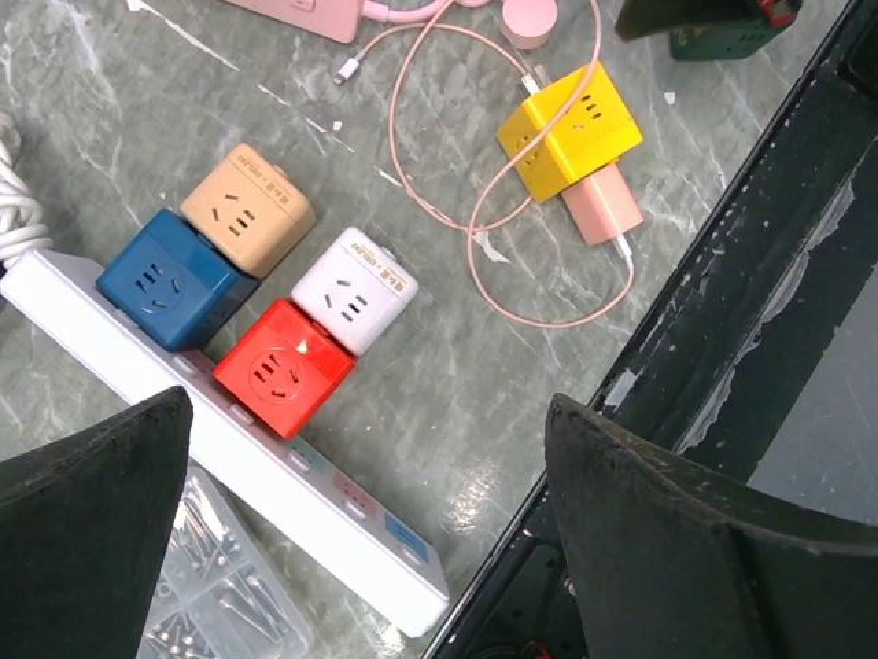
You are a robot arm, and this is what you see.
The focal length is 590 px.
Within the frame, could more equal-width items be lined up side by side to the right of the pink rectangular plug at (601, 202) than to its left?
no
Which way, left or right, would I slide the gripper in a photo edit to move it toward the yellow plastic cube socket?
right
